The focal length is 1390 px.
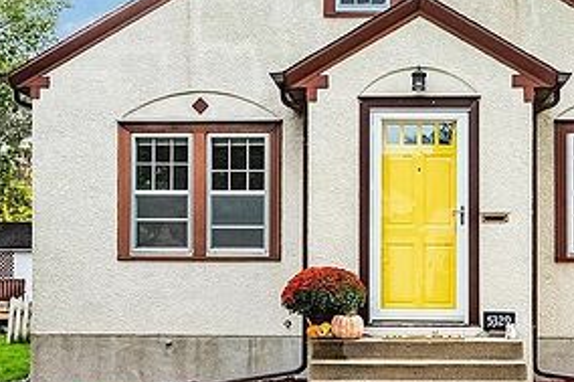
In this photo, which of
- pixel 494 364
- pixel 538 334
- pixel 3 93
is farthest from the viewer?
pixel 3 93

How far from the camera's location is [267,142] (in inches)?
620

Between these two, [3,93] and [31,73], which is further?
[3,93]

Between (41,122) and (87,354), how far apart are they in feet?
8.82

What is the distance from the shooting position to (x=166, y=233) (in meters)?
15.9

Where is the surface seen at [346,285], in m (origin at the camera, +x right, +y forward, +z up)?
(0.59, 13.60, -0.93)

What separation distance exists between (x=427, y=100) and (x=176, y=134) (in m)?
3.16

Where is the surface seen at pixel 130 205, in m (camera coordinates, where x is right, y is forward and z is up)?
(-1.77, 15.89, -0.16)

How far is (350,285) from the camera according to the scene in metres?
13.6

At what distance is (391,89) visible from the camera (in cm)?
1433

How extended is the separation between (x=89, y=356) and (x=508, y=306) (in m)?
4.91

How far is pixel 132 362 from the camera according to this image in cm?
1582

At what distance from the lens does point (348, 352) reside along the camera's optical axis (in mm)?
13396

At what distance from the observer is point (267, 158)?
1573 centimetres

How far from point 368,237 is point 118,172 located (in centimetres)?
326

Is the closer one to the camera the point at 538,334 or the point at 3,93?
the point at 538,334

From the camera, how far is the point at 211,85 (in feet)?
51.9

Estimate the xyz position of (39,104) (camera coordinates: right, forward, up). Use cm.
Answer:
(-281, 1601, 99)

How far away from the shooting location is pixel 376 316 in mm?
14350

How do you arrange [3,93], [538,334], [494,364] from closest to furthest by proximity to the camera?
[494,364] → [538,334] → [3,93]

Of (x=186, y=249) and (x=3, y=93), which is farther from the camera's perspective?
(x=3, y=93)

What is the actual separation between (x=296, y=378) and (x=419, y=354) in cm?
244

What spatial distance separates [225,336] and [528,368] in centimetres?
370
